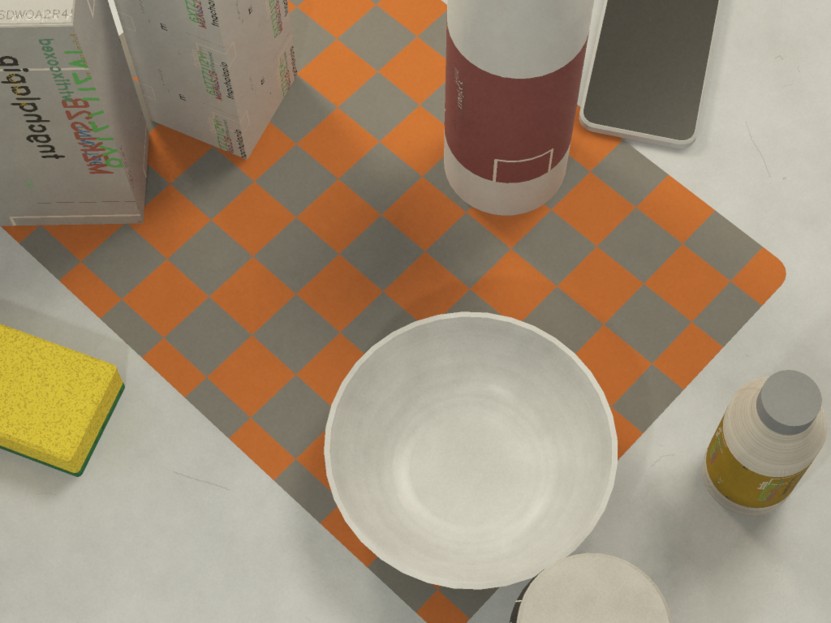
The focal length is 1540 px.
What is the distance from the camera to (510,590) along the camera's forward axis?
0.84 meters

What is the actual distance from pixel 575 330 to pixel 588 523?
0.449 ft

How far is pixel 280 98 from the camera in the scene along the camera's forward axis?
0.97 m

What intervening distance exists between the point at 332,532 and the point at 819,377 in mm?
295

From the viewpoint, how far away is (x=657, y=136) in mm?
950

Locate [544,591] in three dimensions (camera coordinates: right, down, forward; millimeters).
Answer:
(61, 132, 725)

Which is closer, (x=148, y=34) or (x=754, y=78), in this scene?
(x=148, y=34)

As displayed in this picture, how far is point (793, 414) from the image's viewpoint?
0.76 metres

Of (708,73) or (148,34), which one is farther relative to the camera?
(708,73)

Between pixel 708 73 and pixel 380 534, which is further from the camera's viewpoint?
pixel 708 73

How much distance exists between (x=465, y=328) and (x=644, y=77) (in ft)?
0.72

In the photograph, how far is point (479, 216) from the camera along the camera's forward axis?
93.6 centimetres

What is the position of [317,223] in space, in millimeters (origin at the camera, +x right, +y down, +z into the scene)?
(-59, -54, 935)

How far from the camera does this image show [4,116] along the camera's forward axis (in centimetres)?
82.2

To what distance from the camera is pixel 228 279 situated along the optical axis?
3.015ft

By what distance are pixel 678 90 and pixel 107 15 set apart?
1.172 feet

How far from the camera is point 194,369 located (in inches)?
35.23

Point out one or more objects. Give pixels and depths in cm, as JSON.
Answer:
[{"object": "bowl", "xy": [471, 450], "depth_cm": 86.9}]
